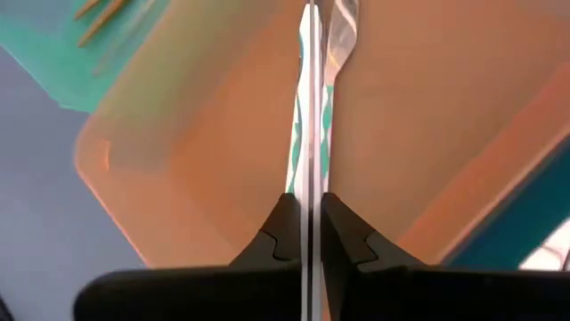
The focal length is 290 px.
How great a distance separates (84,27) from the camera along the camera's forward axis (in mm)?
293

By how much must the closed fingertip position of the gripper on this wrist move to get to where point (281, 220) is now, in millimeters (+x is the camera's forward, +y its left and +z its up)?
(-29, 11, 2)

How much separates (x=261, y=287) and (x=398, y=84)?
0.595 ft

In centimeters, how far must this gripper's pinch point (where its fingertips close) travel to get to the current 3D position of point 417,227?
9.7

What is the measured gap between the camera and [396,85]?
0.187m

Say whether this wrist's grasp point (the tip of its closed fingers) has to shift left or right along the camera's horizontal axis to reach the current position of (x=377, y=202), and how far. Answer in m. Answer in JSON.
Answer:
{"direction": "right", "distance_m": 0.048}

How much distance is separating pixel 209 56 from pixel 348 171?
0.144m

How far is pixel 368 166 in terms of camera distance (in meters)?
0.188

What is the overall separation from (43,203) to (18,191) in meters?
0.042

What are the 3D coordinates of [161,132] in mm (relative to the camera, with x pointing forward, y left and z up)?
(246, 104, 25)

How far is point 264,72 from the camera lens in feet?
0.716

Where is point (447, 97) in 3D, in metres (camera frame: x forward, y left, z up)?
(0.176, -0.100, 0.039)

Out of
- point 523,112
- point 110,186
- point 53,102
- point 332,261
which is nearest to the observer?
point 332,261

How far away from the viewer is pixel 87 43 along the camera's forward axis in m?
0.290

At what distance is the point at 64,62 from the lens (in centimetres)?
30.0

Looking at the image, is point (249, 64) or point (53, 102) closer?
point (249, 64)

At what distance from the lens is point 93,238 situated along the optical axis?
0.268 meters

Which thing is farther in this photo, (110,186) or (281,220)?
(110,186)

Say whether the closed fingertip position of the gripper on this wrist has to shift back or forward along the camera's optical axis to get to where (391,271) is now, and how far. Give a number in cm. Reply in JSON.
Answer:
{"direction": "back", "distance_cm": 5.9}

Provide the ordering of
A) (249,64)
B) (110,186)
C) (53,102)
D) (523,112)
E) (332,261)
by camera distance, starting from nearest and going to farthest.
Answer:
(332,261)
(523,112)
(249,64)
(110,186)
(53,102)

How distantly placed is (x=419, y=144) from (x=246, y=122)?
0.122 m

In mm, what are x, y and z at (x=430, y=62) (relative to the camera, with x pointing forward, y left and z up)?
(181, -92, 62)

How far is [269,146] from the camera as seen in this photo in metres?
0.213

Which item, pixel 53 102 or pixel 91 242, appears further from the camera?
pixel 53 102

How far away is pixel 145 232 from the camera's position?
243 millimetres

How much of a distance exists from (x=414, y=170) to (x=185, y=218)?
6.71 inches

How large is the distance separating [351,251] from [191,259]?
189mm
